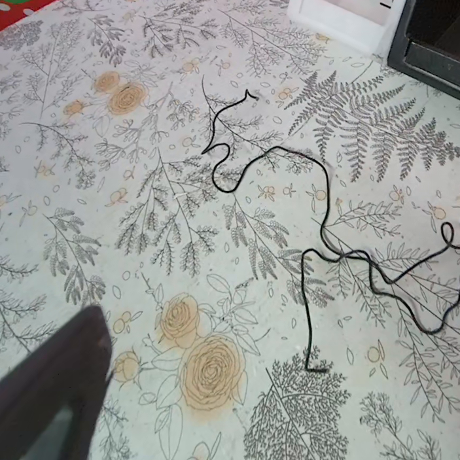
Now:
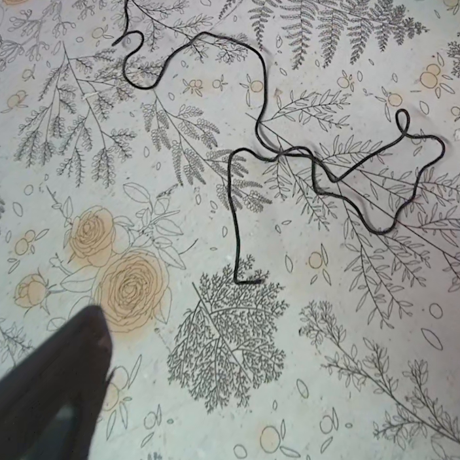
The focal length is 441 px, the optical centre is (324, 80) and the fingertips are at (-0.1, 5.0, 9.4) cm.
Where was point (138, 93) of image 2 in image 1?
[220, 196]
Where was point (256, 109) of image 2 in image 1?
[320, 215]
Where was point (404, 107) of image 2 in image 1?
[447, 220]
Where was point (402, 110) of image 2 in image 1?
[446, 223]
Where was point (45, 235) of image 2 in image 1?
[139, 317]
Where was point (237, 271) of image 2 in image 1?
[307, 359]
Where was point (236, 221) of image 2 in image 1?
[308, 314]
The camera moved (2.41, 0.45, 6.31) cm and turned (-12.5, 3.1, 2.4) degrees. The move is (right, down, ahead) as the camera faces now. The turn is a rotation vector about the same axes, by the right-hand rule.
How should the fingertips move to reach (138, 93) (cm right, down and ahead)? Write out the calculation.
In image 1: (220, 196)
Lens distortion: small
Without the rotation = (220, 196) rotated by (12.5, -3.1, -2.4) degrees = (201, 103)
Disparity in x = 201 − 138 = 63 px
Pixels from centre = 201 − 324 = -123 px
Depth = (focal length × move right − pixels from centre × move ahead) ÷ disparity = (441 × 2.41 − (-123) × 6.31) ÷ 63 = (1062.81 − (-776.13)) ÷ 63 = 1838.94 ÷ 63 = 29.2 cm
Right of the camera = (x − centre x) × depth ÷ focal length = (138 − 324) × 29.2 ÷ 441 = -12.3 cm
Down from the camera = (y − centre y) × depth ÷ focal length = (93 − 80) × 29.2 ÷ 441 = 0.9 cm
From the fingertips = (right, down, depth) − fingertips = (-12.3, 0.9, 29.2) − (-0.1, 5.0, 9.4) = (-12.2, -4.1, 19.8) cm
Would closing now pinch that exact spot? no
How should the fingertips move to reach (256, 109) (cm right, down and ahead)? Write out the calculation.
In image 1: (320, 215)
Lens distortion: small
Without the rotation = (320, 215) rotated by (12.5, -3.1, -2.4) degrees = (300, 116)
Disparity in x = 300 − 256 = 44 px
Pixels from centre = 300 − 324 = -24 px
Depth = (focal length × move right − pixels from centre × move ahead) ÷ disparity = (441 × 2.41 − (-24) × 6.31) ÷ 44 = (1062.81 − (-151.44)) ÷ 44 = 1214.25 ÷ 44 = 27.6 cm
Right of the camera = (x − centre x) × depth ÷ focal length = (256 − 324) × 27.6 ÷ 441 = -4.3 cm
Down from the camera = (y − centre y) × depth ÷ focal length = (109 − 80) × 27.6 ÷ 441 = 1.8 cm
From the fingertips = (right, down, depth) − fingertips = (-4.3, 1.8, 27.6) − (-0.1, 5.0, 9.4) = (-4.2, -3.2, 18.2) cm
Would closing now pinch that exact spot? no
